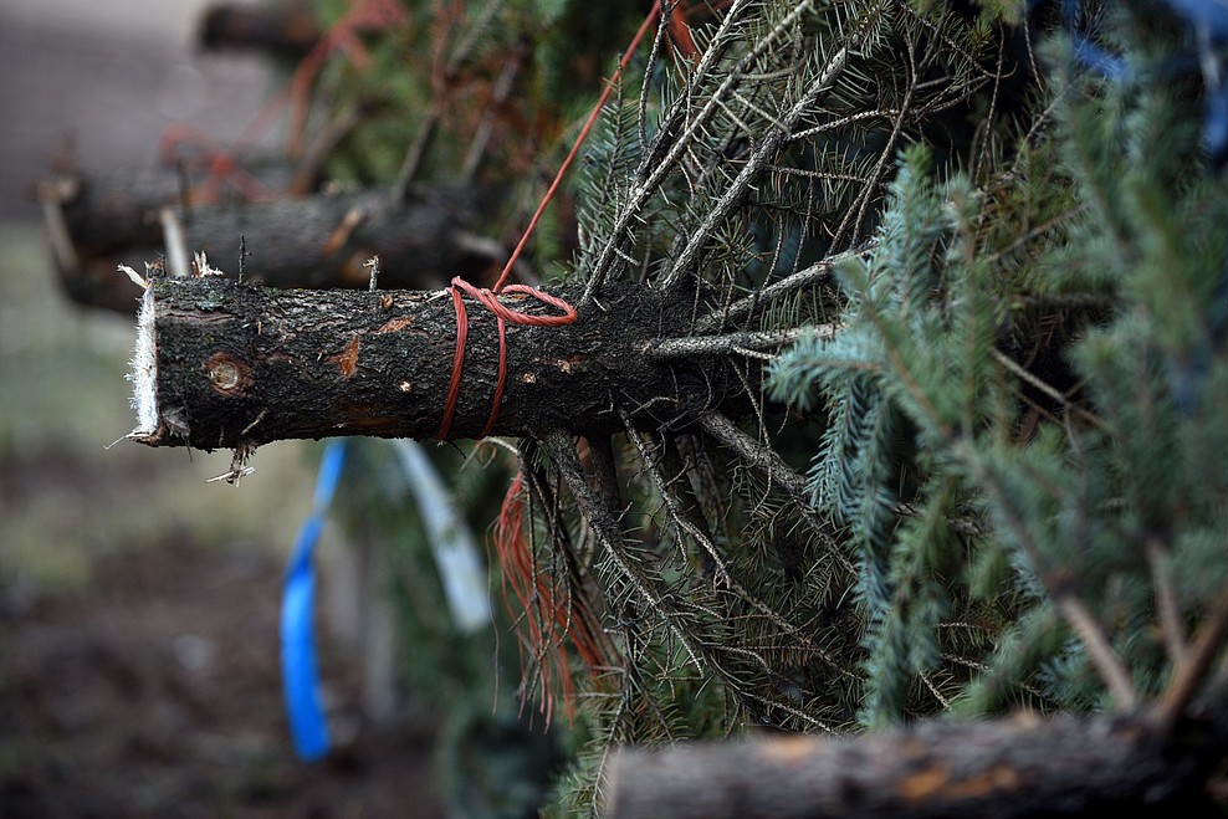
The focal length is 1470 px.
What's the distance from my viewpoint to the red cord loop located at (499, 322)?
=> ~728 mm
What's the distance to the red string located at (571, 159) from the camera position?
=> ~793 mm
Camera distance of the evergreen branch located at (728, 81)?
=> ~723 mm
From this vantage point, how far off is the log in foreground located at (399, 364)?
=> ~711 mm
